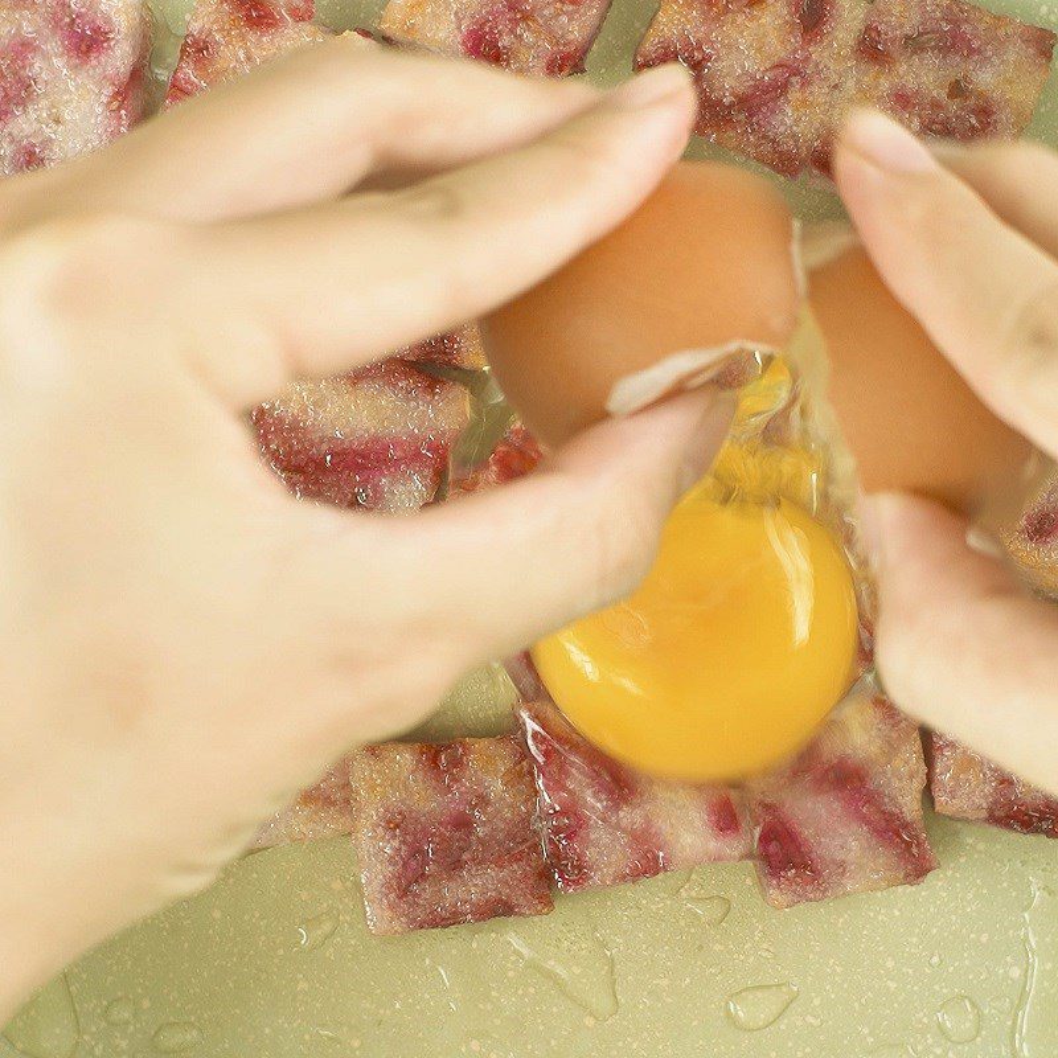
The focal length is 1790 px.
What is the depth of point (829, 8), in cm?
27.5
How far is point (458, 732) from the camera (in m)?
0.293
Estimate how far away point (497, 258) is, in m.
0.180
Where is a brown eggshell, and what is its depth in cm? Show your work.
Location: (651, 299)
Opposite edges: (505, 392), (788, 212)
Span in pixels = √((788 - 505)² + (392 - 212)²) = 335 px
True span ≈ 3.7 cm
Depth = focal length × true span / span in pixels = 1790 × 3.7 / 335 = 19.8 cm
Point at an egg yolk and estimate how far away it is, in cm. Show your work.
Location: (714, 643)
Opposite edges: (590, 738), (839, 548)
Span in pixels = √((839 - 590)² + (738 - 548)²) = 313 px
True span ≈ 4.4 cm
Depth = focal length × true span / span in pixels = 1790 × 4.4 / 313 = 25.2 cm
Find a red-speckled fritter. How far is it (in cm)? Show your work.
Location: (622, 811)
Opposite edges: (534, 774), (743, 858)
Span in pixels = √((743 - 534)² + (858 - 774)²) = 225 px
True span ≈ 3.5 cm
Depth = focal length × true span / span in pixels = 1790 × 3.5 / 225 = 27.8 cm
